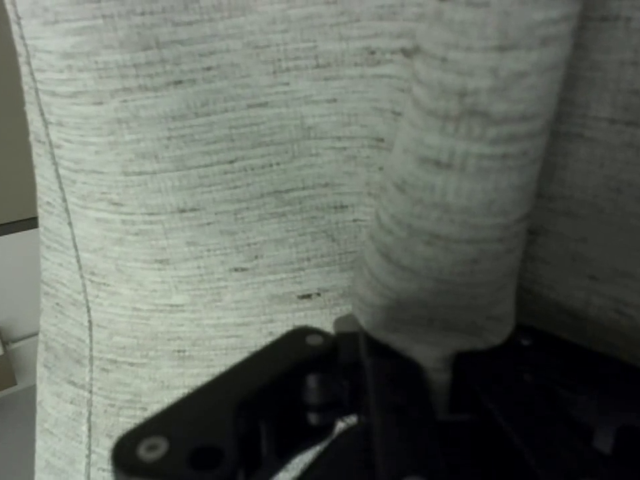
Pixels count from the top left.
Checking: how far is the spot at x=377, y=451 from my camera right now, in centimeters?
About 7.8 cm
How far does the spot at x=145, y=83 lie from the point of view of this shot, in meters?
About 0.124 m
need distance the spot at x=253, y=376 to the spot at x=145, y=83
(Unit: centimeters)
About 7.9 cm
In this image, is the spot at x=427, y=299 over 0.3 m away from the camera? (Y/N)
N
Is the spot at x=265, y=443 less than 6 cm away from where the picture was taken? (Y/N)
N
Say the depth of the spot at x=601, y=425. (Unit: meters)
About 0.107 m
